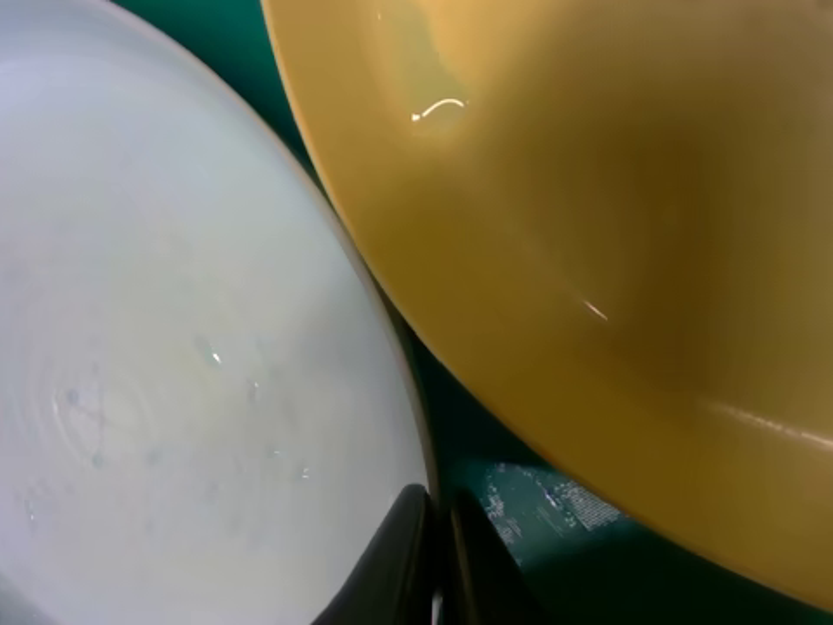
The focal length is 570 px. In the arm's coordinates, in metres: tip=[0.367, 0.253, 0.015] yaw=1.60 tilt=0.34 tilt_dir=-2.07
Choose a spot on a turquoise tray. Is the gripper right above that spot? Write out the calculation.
Turquoise tray: pixel (547, 504)
Going straight down, the gripper lands at: (461, 467)
Error right in the image ≈ 0.017 m
Error up in the image ≈ -0.004 m
Image right, in the arm's axes = (cos(yaw), sin(yaw)) = (cos(1.60), sin(1.60)) = (-0.029, 1.000)
Image up, in the arm's axes = (-sin(yaw), cos(yaw)) = (-1.000, -0.029)
Move = error right × image right + error up × image up = 0.017 × (-0.029, 1.000) + (-0.004) × (-1.000, -0.029) = (0.004, 0.017) m
New position = tip + move = (0.367, 0.253) + (0.004, 0.017) = (0.371, 0.270) m
Length of the move = √(0.004² + 0.017²) = 0.017 m
Lined up (within 0.02 m)? 0.017 < 0.02, so yes
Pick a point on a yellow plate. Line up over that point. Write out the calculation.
Yellow plate: pixel (665, 261)
Going straight down, the gripper lands at: (461, 467)
Error right in the image ≈ 0.032 m
Error up in the image ≈ 0.044 m
Image right, in the arm's axes = (cos(yaw), sin(yaw)) = (cos(1.60), sin(1.60)) = (-0.029, 1.000)
Image up, in the arm's axes = (-sin(yaw), cos(yaw)) = (-1.000, -0.029)
Move = error right × image right + error up × image up = 0.032 × (-0.029, 1.000) + 0.044 × (-1.000, -0.029) = (-0.045, 0.031) m
New position = tip + move = (0.367, 0.253) + (-0.045, 0.031) = (0.322, 0.284) m
Length of the move = √((-0.045)² + 0.031²) = 0.055 m
Lined up to begin with (within 0.02 m)? 0.055 ≥ 0.02, so no
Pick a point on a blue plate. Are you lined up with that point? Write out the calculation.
Blue plate: pixel (144, 349)
Going straight down, the gripper lands at: (461, 467)
Error right in the image ≈ -0.076 m
Error up in the image ≈ 0.016 m
Image right, in the arm's axes = (cos(yaw), sin(yaw)) = (cos(1.60), sin(1.60)) = (-0.029, 1.000)
Image up, in the arm's axes = (-sin(yaw), cos(yaw)) = (-1.000, -0.029)
Move = error right × image right + error up × image up = -0.076 × (-0.029, 1.000) + 0.016 × (-1.000, -0.029) = (-0.014, -0.076) m
New position = tip + move = (0.367, 0.253) + (-0.014, -0.076) = (0.353, 0.177) m
Length of the move = √((-0.014)² + (-0.076)²) = 0.077 m
Lined up (within 0.02 m)? 0.077 ≥ 0.02, so no
